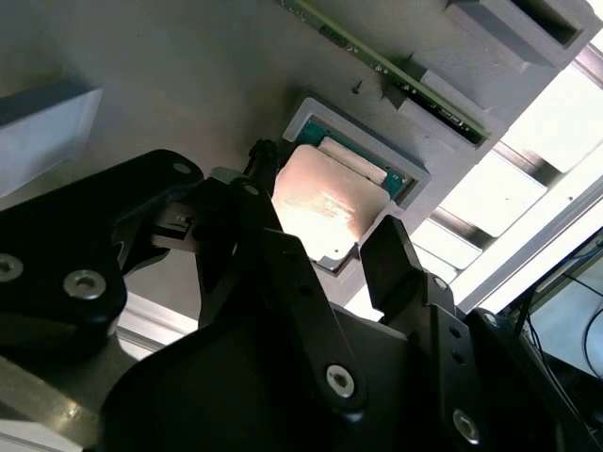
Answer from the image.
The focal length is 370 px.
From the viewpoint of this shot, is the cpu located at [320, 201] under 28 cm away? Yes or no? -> Yes.
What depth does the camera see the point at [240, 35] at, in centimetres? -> About 13.1 cm.
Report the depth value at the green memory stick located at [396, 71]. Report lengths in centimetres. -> About 11.4 cm.
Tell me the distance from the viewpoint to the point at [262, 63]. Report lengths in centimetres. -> About 13.6 cm.
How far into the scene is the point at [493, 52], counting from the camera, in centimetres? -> About 13.0 cm.
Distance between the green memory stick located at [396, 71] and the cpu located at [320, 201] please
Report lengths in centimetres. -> About 5.4 cm.
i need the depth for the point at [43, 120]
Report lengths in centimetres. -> About 11.8 cm.
